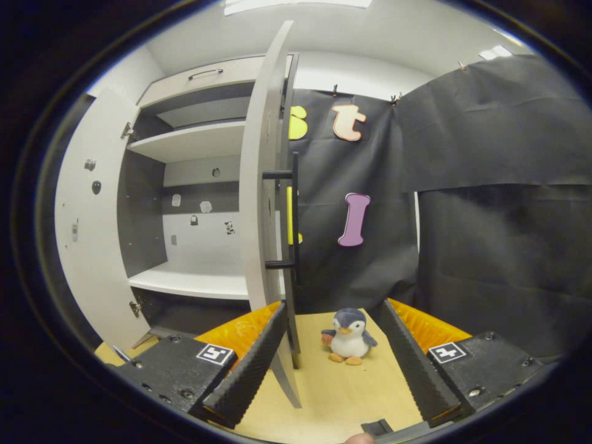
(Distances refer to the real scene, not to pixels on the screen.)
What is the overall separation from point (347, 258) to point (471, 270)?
60.5 cm

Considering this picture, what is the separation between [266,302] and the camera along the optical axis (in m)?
0.160

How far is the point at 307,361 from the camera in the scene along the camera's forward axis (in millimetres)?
536

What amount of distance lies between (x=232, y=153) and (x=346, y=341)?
79.6 cm

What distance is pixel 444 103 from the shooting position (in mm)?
526

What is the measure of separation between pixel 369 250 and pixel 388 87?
126.1cm

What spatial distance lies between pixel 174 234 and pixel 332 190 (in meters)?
0.728

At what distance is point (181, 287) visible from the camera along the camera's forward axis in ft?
1.604

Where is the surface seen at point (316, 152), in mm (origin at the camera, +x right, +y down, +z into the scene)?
(92, -392, 918)

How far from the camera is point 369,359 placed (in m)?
0.500

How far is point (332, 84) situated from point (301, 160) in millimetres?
677

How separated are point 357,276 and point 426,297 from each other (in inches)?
15.50

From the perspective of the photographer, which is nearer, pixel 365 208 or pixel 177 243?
pixel 177 243

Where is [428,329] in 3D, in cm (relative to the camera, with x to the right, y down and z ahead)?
(7.3, 7.2, 7.8)

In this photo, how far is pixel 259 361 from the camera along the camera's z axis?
0.079 metres

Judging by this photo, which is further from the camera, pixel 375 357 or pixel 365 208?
pixel 365 208

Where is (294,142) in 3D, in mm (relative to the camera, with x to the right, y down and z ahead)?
(-22, -457, 922)

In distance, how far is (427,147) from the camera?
27.09 inches

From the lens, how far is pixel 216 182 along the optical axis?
62.2 cm

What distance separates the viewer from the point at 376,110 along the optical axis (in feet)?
2.980
